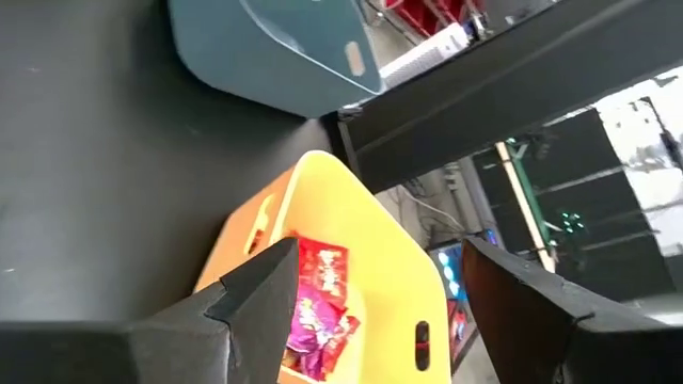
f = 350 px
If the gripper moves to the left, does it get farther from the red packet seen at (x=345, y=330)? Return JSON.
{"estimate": false}
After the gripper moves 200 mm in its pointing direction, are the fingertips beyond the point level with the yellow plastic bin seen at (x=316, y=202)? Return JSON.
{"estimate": false}
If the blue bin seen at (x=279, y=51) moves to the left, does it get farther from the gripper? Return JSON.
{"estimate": true}
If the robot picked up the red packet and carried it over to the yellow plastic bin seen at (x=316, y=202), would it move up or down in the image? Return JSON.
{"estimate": "up"}
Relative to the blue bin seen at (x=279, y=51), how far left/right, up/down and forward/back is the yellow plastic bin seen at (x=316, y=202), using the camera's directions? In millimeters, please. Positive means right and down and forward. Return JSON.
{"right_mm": 35, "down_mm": 152, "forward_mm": 32}
